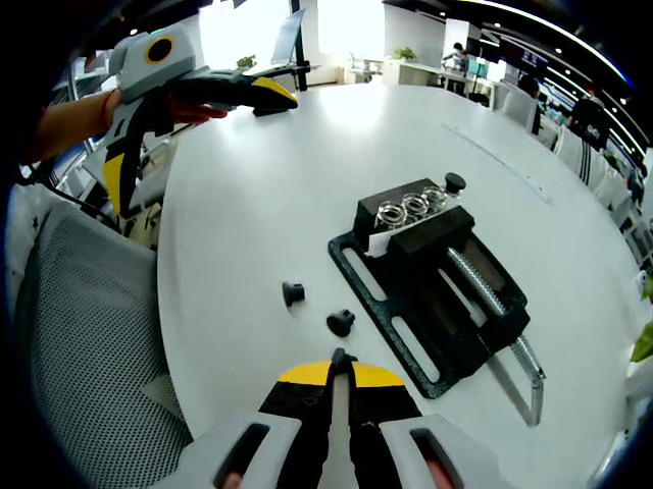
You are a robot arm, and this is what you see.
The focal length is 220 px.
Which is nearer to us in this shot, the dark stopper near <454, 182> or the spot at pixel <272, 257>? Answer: the dark stopper near <454, 182>
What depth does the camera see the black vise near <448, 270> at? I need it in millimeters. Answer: 159 mm
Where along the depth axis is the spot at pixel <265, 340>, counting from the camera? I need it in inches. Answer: 5.7 in
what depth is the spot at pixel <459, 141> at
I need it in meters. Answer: 0.335 m
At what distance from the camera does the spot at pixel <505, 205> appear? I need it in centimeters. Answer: 22.9 cm
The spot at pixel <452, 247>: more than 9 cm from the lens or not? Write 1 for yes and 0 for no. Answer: 1
